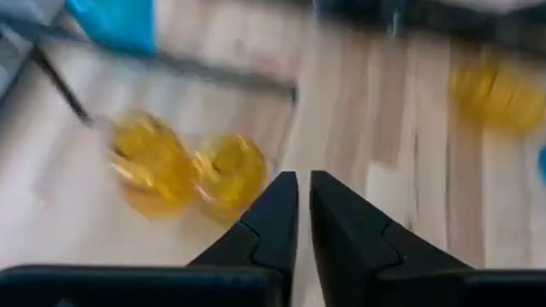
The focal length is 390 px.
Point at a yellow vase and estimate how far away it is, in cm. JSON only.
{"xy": [230, 166], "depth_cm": 28.7}
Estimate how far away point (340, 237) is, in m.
0.07
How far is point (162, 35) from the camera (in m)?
0.51
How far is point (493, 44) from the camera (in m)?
0.53
